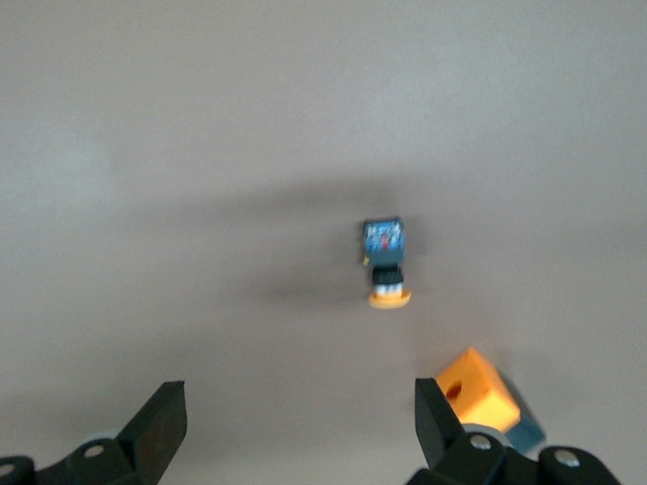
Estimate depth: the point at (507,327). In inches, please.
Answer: Approximately 15.2in.
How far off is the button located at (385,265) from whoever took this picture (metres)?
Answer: Roughly 0.370m from the viewpoint.
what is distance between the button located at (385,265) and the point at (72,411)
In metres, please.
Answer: Approximately 0.414m.
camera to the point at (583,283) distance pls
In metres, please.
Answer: The point at (583,283) sits about 0.368m away.
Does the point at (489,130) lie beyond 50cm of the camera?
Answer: No
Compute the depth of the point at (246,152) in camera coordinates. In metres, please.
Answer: Approximately 0.372m.
